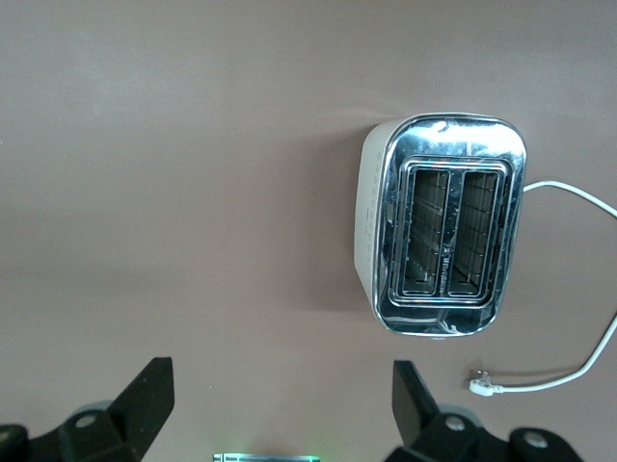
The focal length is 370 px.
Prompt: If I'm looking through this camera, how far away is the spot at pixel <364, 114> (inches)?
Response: 21.3 inches

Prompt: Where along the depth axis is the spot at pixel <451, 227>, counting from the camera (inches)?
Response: 15.6 inches

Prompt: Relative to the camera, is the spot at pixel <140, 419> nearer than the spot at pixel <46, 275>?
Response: Yes

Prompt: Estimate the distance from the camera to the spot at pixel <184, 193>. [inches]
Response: 22.1 inches

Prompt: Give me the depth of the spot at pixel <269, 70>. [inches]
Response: 20.6 inches

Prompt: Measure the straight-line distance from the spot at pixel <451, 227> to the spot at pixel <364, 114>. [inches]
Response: 9.1 inches

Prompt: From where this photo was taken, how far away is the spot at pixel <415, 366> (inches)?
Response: 25.3 inches

